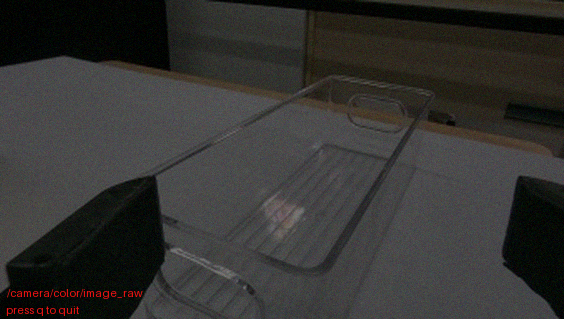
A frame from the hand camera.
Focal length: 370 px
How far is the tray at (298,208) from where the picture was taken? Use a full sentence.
From where the picture was taken, the tray at (298,208) is about 10.9 in away.
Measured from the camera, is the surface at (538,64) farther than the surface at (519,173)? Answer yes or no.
yes
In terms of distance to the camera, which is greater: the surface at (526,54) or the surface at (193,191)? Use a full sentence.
Comparing the surface at (193,191) and the surface at (526,54), the more distant object is the surface at (526,54).
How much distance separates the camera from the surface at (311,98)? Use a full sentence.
From the viewpoint of this photo, the surface at (311,98) is 12.7 in away.
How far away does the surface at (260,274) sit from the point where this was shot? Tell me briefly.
The scene depth at the surface at (260,274) is 5.1 in.
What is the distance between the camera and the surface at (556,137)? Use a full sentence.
From the viewpoint of this photo, the surface at (556,137) is 49.3 in away.
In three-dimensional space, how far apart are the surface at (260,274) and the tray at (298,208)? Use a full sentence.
The 3D distance between the surface at (260,274) and the tray at (298,208) comes to 5.8 in.
